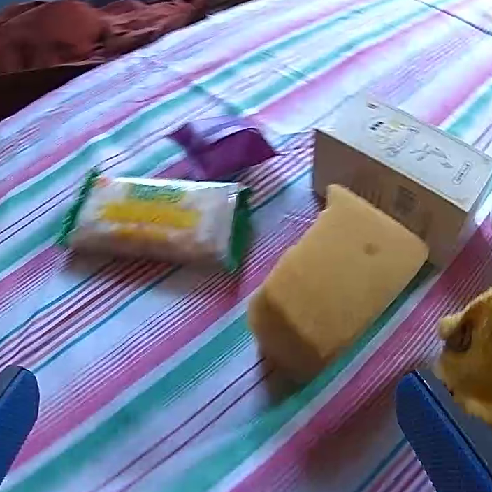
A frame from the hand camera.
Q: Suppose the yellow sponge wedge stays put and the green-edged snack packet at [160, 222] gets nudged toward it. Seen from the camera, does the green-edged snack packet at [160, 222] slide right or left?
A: Right
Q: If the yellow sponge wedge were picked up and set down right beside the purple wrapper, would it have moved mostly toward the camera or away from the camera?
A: Away from the camera
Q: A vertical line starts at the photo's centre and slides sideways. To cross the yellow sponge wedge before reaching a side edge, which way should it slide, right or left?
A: Right
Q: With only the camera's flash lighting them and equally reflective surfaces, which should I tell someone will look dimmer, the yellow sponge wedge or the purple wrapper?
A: The purple wrapper
